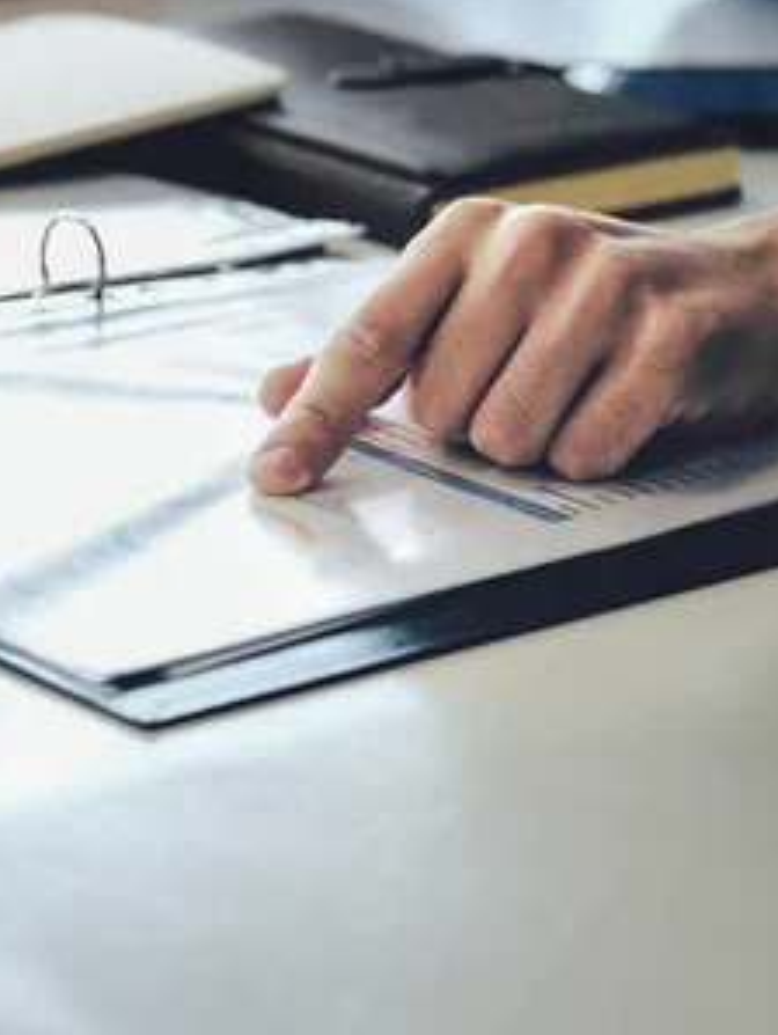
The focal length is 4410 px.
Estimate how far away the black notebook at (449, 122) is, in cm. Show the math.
Opposite edges: (201, 33), (739, 172)
Actual span: about 18.9 cm
Apparent span = sqrt((739 - 201)^2 + (172 - 33)^2) = 556 px
Depth = focal length * actual span / apparent span = 4410 * 18.9 / 556 = 149.9 cm
